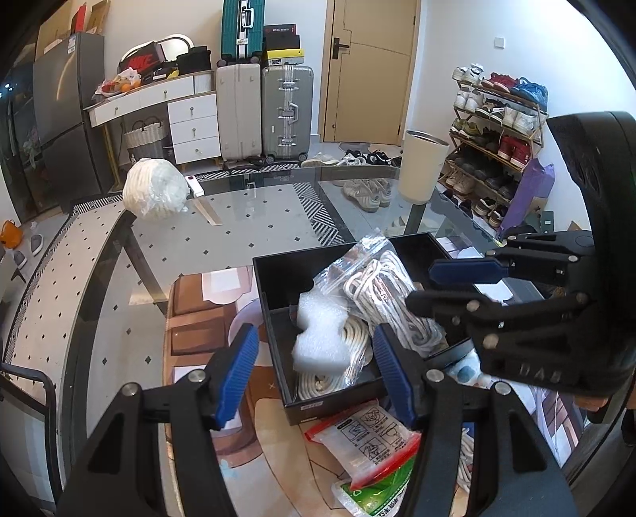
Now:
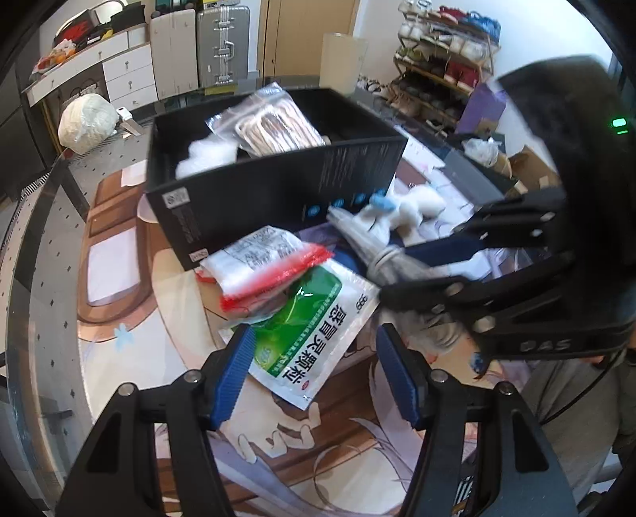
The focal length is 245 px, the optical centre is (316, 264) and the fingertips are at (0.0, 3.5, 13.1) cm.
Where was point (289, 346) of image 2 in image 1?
[388, 498]
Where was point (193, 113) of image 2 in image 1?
[298, 258]
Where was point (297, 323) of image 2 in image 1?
[396, 484]
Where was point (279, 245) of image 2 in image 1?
[395, 443]
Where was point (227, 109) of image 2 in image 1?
[334, 263]
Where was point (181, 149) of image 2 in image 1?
[285, 296]
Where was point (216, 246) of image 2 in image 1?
[326, 414]
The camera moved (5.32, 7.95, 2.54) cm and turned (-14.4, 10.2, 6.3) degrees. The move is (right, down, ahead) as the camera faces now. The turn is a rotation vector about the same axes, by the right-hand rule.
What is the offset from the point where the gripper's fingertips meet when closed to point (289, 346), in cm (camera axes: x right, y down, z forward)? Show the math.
In image 1: (388, 498)
Lens distortion: too large to triangulate
Depth ≈ 12.1 cm
Right of the camera ≈ -1.4 cm
Down from the camera ≈ 4.3 cm
Offset = (right, down, depth) - fingertips = (-1.4, 4.3, 12.1) - (0.0, 3.5, 13.1) = (-1.4, 0.8, -1.0) cm
Is that point where the fingertips would close? yes
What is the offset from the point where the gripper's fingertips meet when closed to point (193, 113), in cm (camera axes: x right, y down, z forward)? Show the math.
In image 1: (298, 258)
Lens distortion: too large to triangulate
Depth ≈ 16.1 cm
Right of the camera ≈ -10.5 cm
Down from the camera ≈ -13.0 cm
Offset = (right, down, depth) - fingertips = (-10.5, -13.0, 16.1) - (0.0, 3.5, 13.1) = (-10.5, -16.5, 3.0) cm
Is that point where the fingertips would close? no
